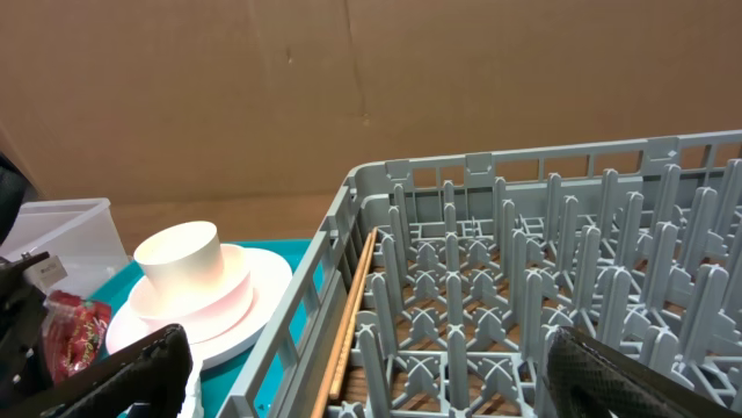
is the gripper right of the small bowl at (x=206, y=314)
=> Yes.
In tool terms, how much left/right and up/down until the tool tip points at the teal tray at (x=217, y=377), in centimetres? Number only. Positive means right and up.
=> (-13.1, -19.7)
Along the approach axis only, how far from the fingertips to the teal tray, in centimetres? Number only.
=> 16.0
The gripper must shift which way to line up with the pale pink plate at (x=233, y=341), left or right?
=> left
